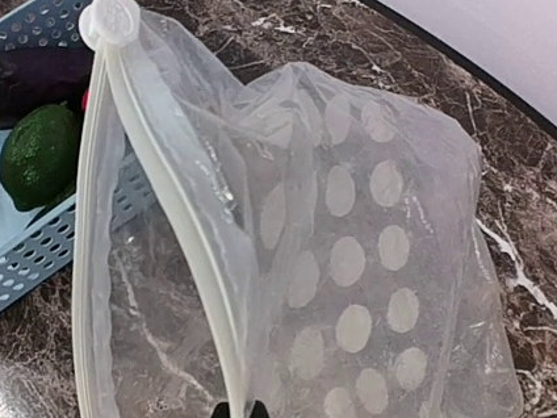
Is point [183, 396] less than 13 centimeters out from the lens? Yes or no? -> no
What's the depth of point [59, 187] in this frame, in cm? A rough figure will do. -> approximately 31 centimeters
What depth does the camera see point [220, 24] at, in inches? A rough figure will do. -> approximately 16 inches
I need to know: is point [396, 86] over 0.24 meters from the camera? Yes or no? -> yes
